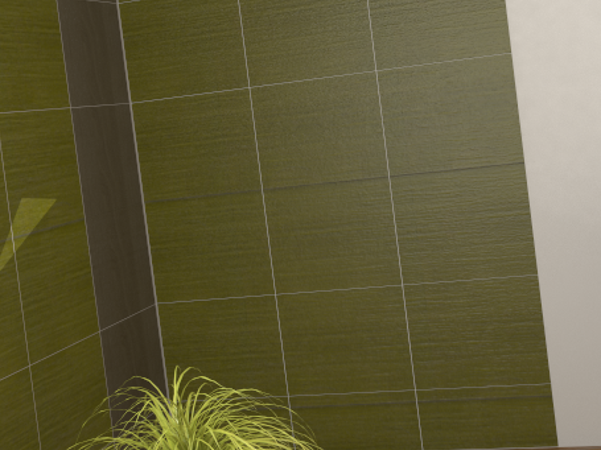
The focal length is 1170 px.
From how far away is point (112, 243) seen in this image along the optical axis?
4.55 meters

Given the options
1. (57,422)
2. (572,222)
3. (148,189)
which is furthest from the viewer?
(148,189)

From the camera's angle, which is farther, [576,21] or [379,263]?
[379,263]

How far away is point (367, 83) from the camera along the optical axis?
4.52 metres

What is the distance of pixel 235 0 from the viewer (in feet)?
15.2

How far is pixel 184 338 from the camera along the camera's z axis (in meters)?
4.87

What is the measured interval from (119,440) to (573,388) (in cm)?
254

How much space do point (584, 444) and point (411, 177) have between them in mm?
1187

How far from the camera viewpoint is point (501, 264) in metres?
4.46

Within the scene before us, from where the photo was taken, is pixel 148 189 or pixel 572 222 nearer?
pixel 572 222

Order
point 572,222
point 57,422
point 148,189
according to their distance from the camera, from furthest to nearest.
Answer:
point 148,189 → point 572,222 → point 57,422

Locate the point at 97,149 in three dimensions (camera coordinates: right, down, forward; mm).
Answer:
(-781, -290, 4478)

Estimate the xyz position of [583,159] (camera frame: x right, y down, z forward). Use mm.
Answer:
(1043, -245, 4334)

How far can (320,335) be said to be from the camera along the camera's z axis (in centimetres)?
471

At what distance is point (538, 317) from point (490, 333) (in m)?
0.19

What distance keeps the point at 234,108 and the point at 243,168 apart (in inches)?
9.5

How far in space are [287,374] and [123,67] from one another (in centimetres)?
141

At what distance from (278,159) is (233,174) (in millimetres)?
202

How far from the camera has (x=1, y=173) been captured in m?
3.81

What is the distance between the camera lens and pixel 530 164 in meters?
4.39

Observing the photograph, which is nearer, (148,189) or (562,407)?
(562,407)

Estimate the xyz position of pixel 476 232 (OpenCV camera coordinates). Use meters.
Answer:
(0.67, 0.03, 4.48)

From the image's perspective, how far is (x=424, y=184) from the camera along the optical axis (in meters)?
4.51
